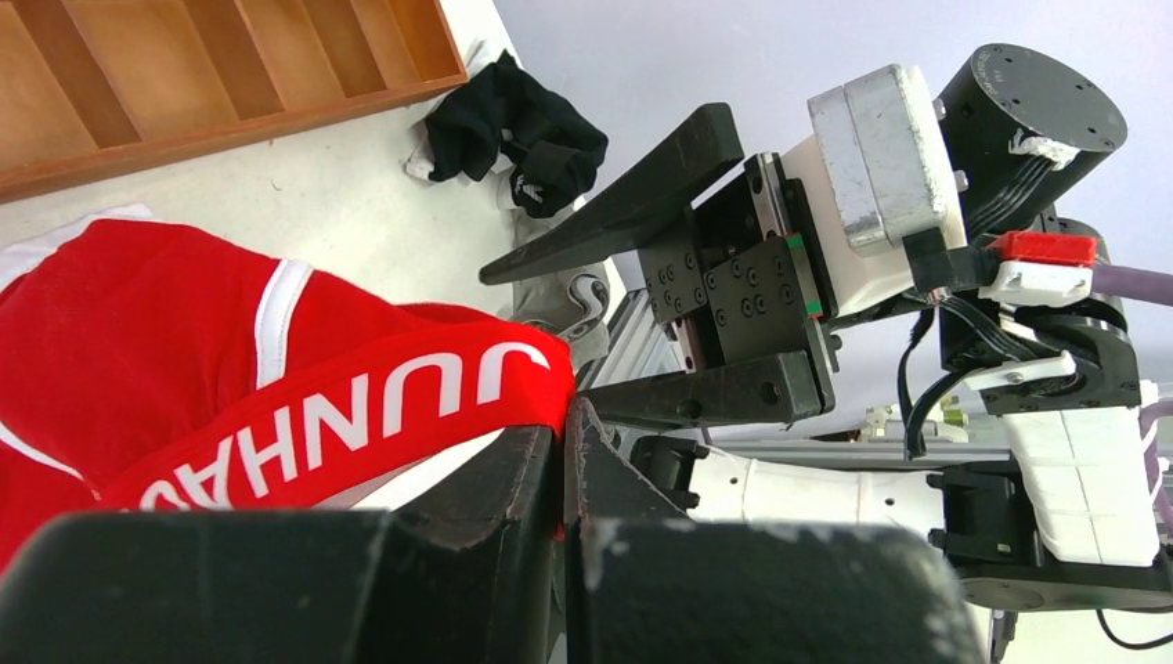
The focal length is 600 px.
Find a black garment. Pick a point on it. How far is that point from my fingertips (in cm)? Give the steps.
Where the fingertips would meet: pixel (562, 407), depth ≈ 14.9 cm
Black garment: pixel (498, 116), depth ≈ 52.9 cm
Ahead = object depth - fingertip depth = 52.9 - 14.9 = 38.0 cm
Right of the fingertips ≈ -7.0 cm
Down from the fingertips ≈ -21.4 cm
Distance = √(ahead² + right² + down²) = √(38.0² + (-7.0)² + (-21.4)²) = 44.2 cm
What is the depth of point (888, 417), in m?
0.781
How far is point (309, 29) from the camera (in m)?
0.417
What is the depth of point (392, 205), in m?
0.471
